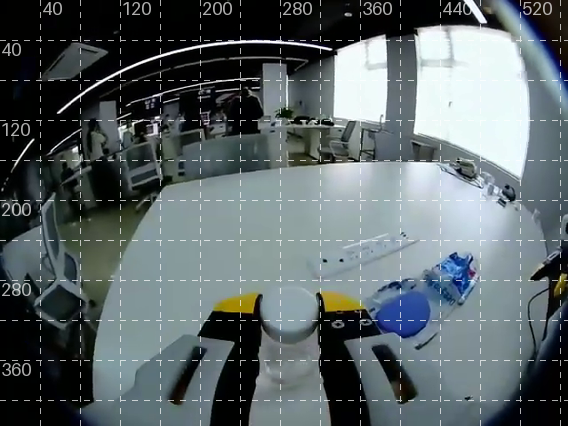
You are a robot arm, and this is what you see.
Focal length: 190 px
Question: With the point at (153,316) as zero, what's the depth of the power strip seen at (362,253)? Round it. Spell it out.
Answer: fifteen centimetres

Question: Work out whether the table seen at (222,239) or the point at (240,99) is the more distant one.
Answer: the point at (240,99)

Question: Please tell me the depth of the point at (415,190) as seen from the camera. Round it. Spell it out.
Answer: sixty-five centimetres

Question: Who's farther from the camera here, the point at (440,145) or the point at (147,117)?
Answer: the point at (147,117)

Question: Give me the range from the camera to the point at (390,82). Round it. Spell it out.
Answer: two hundred twenty centimetres

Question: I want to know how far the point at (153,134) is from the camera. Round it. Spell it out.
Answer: two hundred thirty-five centimetres

